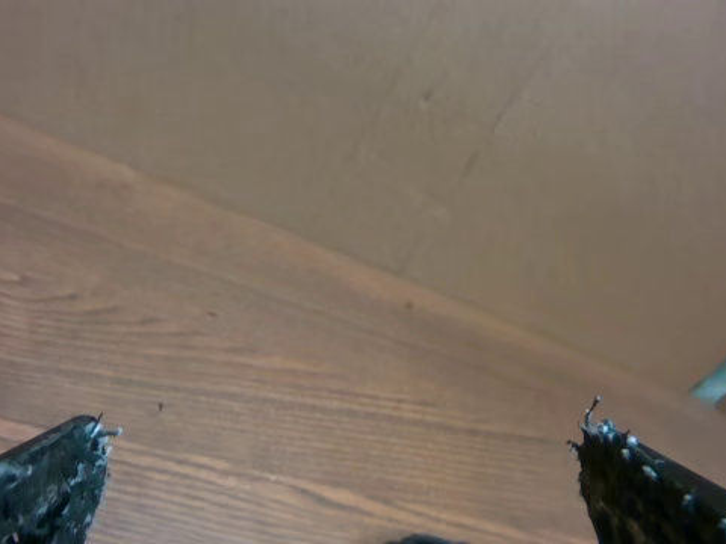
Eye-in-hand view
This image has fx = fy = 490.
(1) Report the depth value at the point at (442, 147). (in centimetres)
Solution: 63.0 centimetres.
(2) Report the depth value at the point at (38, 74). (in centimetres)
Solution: 51.0 centimetres.
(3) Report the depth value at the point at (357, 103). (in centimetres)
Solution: 58.4 centimetres.
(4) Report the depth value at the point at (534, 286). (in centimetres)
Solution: 77.0 centimetres.
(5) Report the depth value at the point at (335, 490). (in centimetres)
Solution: 34.1 centimetres.
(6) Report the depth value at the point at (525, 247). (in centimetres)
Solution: 73.1 centimetres.
